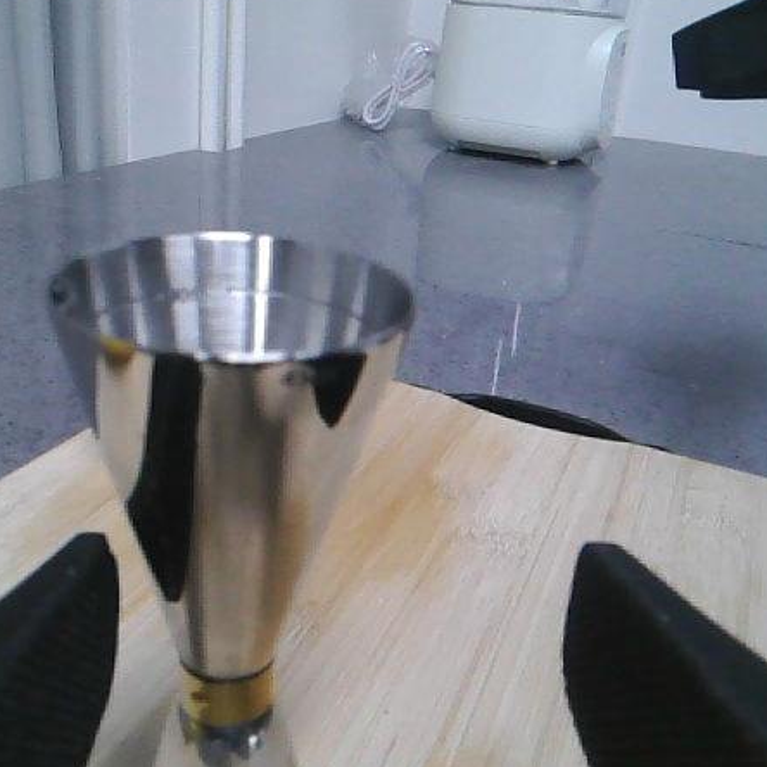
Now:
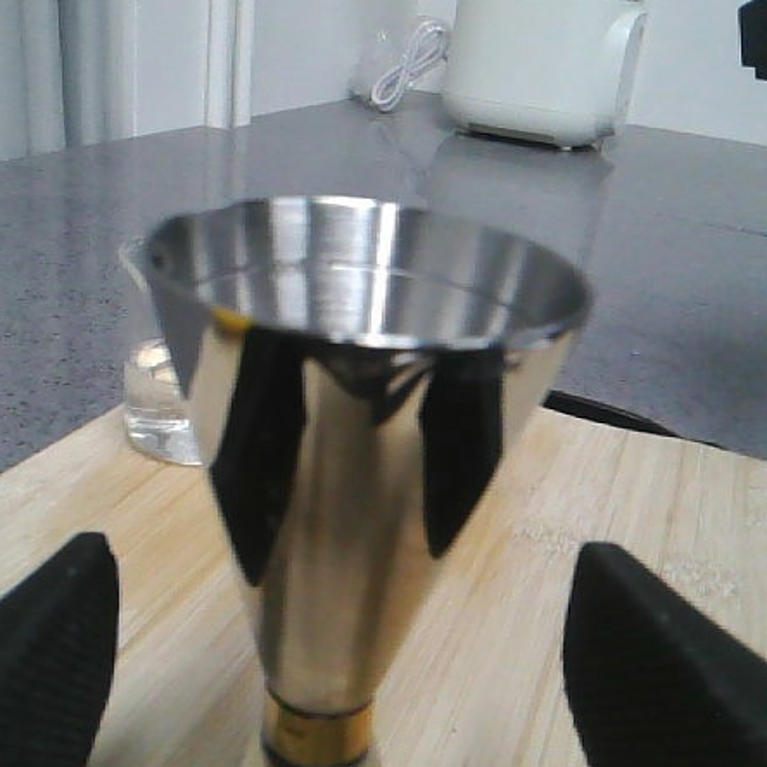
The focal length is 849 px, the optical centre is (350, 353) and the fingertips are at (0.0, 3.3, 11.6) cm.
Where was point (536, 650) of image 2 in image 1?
[469, 639]
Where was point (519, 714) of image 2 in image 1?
[447, 696]
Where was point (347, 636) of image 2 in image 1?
[241, 611]
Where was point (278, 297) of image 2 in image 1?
[175, 323]
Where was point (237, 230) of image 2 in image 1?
[130, 266]
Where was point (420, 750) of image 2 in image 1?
[353, 729]
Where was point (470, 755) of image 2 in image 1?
[399, 733]
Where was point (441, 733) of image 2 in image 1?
[374, 714]
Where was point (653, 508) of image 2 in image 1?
[595, 508]
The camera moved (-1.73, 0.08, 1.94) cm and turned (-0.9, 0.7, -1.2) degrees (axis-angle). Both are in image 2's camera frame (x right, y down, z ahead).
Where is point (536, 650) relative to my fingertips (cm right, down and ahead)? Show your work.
In image 1: (469, 639)
Lens distortion: small
With the camera's turn undone = (469, 639) rotated by (0.9, -0.7, 1.2) degrees = (452, 626)
Parallax in x = 452 - 536 = -84 px
Pixels from centre = 452 - 350 = 102 px
Depth = (focal length * move right - pixels from centre * move ahead) / parallax = (849 * (-1.73) - 102 * 1.94) / (-84) = (-1468.77 - 197.88) / (-84) = -1666.65 / (-84) = 19.8 cm
Right of the camera = (x - centre x) * depth / focal length = (536 - 350) * 19.8 / 849 = 4.3 cm
Down from the camera = (y - centre y) * depth / focal length = (650 - 353) * 19.8 / 849 = 6.9 cm
Offset = (right, down, depth) - fingertips = (4.3, 6.9, 19.8) - (0.0, 3.3, 11.6) = (4.3, 3.6, 8.2) cm
Between the fingers? no
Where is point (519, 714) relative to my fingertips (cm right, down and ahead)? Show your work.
In image 1: (447, 696)
Lens distortion: small
With the camera's turn undone = (447, 696) rotated by (0.9, -0.7, 1.2) degrees = (429, 682)
Parallax in x = 429 - 519 = -90 px
Pixels from centre = 429 - 350 = 79 px
Depth = (focal length * move right - pixels from centre * move ahead) / parallax = (849 * (-1.73) - 79 * 1.94) / (-90) = (-1468.77 - 153.26) / (-90) = -1622.03 / (-90) = 18.0 cm
Right of the camera = (x - centre x) * depth / focal length = (519 - 350) * 18.0 / 849 = 3.6 cm
Down from the camera = (y - centre y) * depth / focal length = (714 - 353) * 18.0 / 849 = 7.7 cm
Offset = (right, down, depth) - fingertips = (3.6, 7.7, 18.0) - (0.0, 3.3, 11.6) = (3.6, 4.4, 6.4) cm
Between the fingers? no
